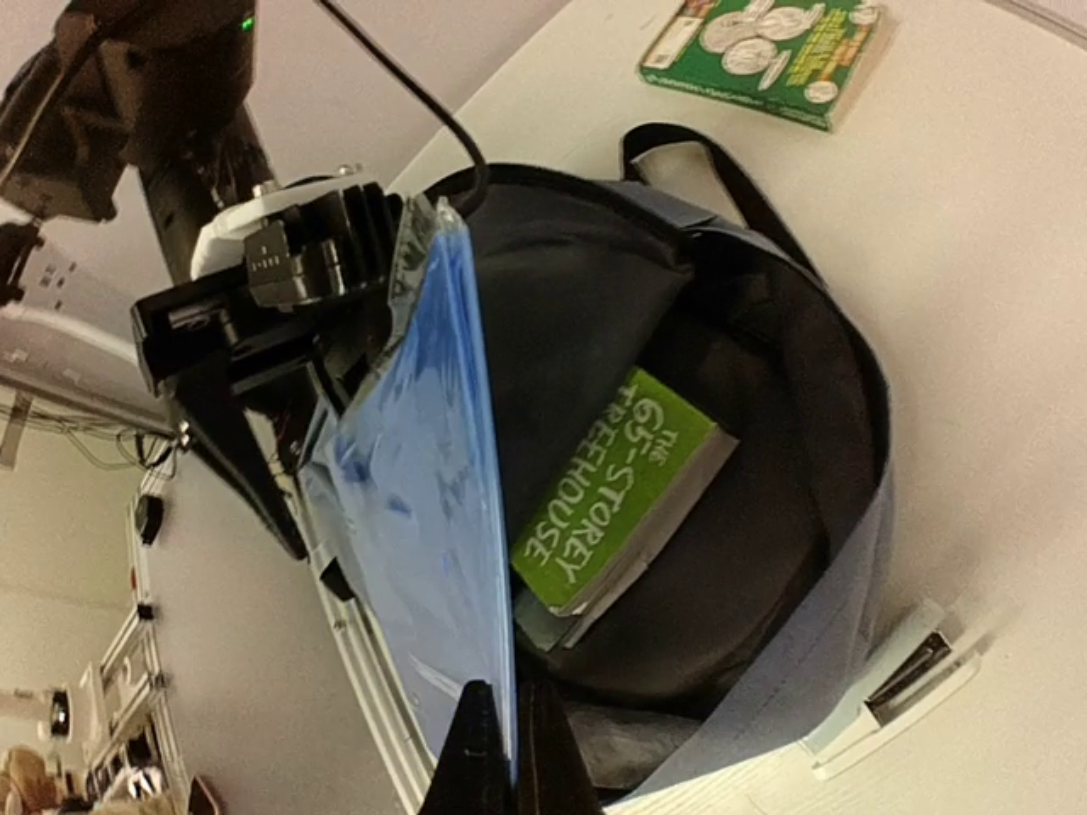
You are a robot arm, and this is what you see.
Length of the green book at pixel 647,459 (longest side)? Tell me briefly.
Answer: 13.0cm or so.
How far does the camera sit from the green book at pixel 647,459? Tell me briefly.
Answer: I'd say 29.4cm.
